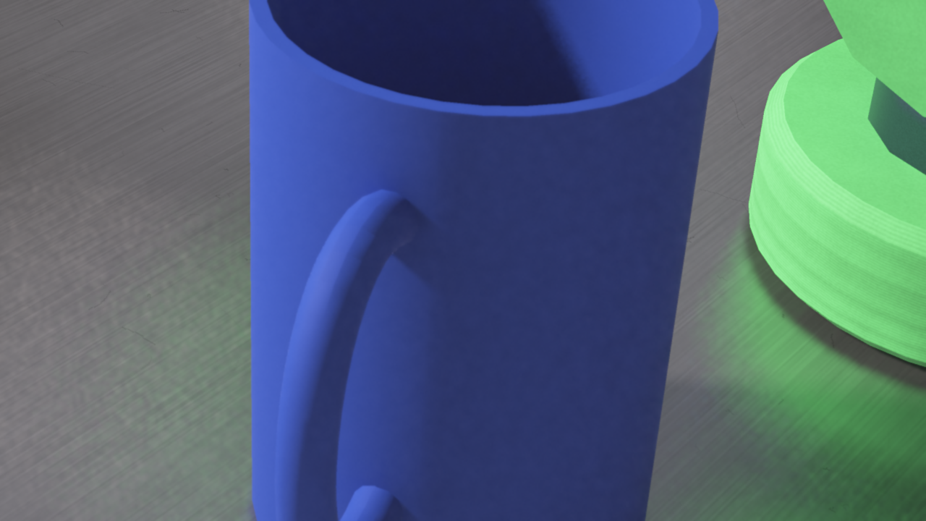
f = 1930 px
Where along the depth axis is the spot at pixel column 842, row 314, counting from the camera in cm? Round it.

44

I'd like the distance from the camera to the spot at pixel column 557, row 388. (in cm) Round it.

33

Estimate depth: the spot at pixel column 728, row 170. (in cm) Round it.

51

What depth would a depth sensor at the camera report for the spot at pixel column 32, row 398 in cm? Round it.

41

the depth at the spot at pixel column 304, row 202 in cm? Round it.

32

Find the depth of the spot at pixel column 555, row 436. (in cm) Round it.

34

